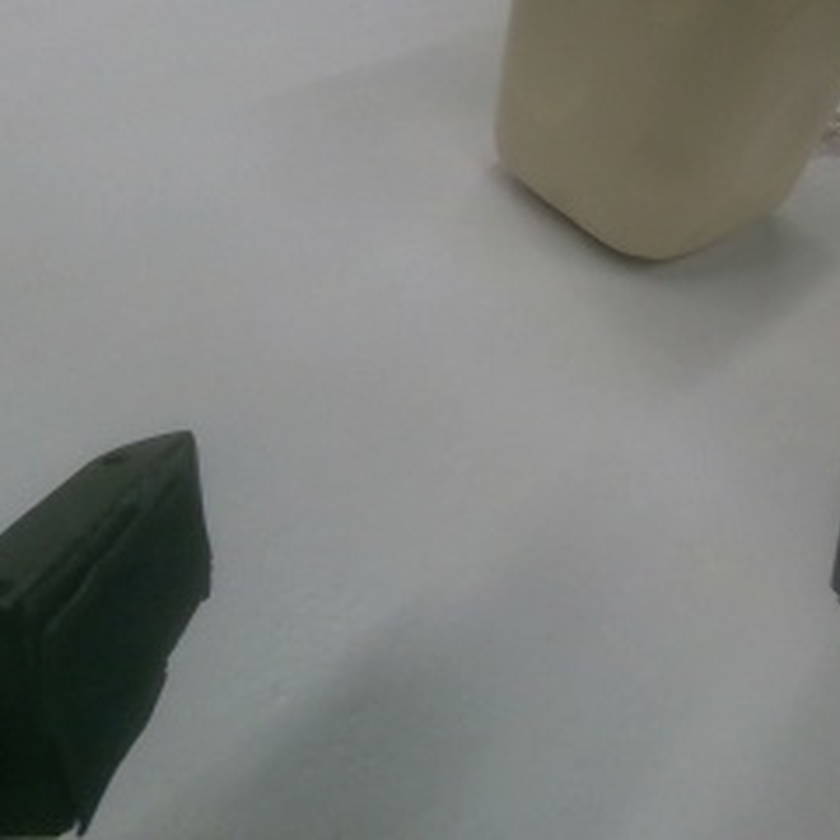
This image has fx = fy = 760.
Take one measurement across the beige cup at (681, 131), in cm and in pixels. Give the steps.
Real size ≈ 9.4 cm
Endpoints: (498, 131), (820, 131)
Size in the image = 820 - 498 = 322 px
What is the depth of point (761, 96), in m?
0.188
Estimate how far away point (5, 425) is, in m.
0.168
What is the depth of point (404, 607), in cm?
15.2
